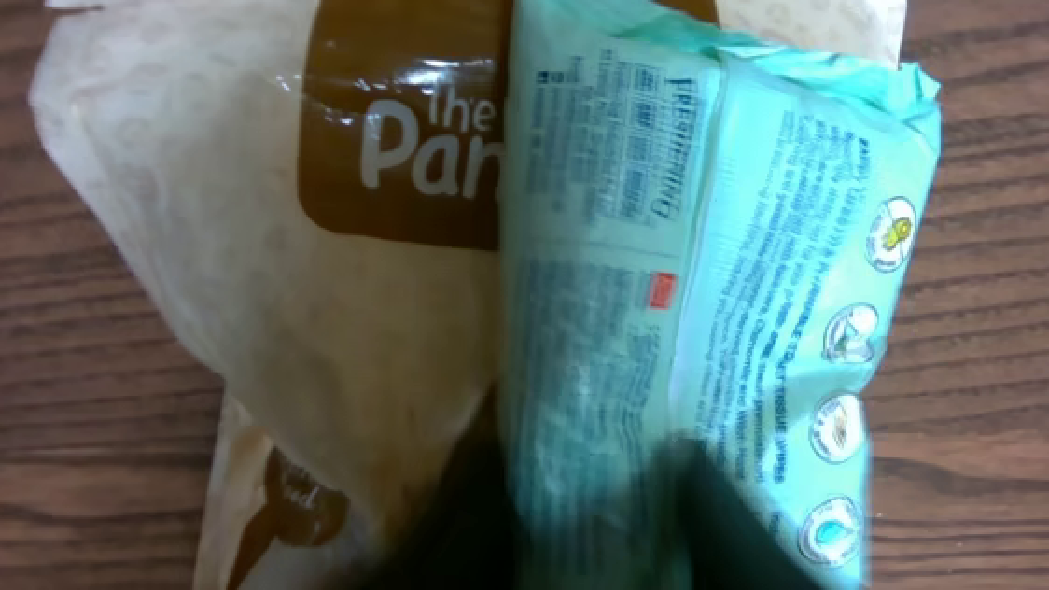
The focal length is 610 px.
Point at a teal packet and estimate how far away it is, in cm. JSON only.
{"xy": [725, 154], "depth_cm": 8.0}
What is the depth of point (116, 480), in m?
0.13
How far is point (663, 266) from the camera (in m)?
0.08
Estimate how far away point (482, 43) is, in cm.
10.8
